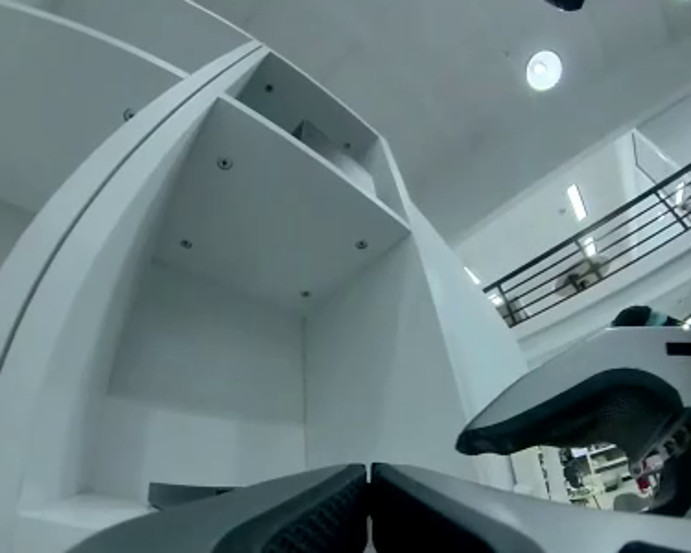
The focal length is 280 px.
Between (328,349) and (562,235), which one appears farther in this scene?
(562,235)

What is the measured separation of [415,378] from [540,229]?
5.17 metres

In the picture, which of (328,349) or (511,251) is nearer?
(328,349)

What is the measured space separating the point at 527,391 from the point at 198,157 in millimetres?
325

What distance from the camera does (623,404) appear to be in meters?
0.08

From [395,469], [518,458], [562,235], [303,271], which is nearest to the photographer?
[395,469]

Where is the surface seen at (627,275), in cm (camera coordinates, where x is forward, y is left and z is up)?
(230.4, -316.1, 16.8)

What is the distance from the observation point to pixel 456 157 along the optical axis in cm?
428.8

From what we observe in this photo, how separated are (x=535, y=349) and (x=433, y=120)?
352.3 centimetres

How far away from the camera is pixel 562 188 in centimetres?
389.0

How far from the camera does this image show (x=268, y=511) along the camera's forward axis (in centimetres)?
5.9

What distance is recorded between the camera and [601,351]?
9.6 centimetres

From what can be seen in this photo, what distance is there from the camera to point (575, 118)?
3300mm

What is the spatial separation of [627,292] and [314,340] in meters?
3.67

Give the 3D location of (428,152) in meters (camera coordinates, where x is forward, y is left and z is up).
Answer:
(4.262, -1.273, 2.013)

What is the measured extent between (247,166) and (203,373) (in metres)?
0.25

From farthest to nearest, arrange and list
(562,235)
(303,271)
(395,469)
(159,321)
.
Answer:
(562,235)
(303,271)
(159,321)
(395,469)

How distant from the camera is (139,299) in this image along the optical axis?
0.32 meters

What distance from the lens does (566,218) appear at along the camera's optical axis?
151.41 inches

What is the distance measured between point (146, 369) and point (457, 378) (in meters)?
0.34

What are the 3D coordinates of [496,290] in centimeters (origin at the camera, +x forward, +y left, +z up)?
(423.2, -248.8, -16.4)

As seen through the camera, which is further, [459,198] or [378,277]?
[459,198]

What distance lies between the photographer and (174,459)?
0.783 ft
